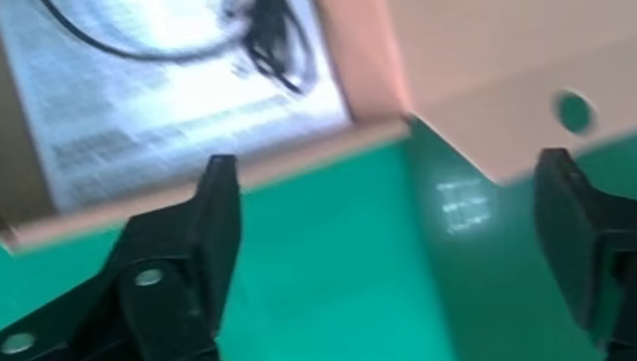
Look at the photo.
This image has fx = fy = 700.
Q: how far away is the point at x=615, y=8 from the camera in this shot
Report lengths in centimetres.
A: roughly 36 cm
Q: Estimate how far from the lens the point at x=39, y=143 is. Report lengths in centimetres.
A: roughly 30 cm
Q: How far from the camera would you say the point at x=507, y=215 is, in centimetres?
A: roughly 41 cm
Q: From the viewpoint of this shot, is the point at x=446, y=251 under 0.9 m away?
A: yes
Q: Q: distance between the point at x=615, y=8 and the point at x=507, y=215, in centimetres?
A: roughly 13 cm
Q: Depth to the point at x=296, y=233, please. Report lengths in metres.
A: roughly 0.35 m
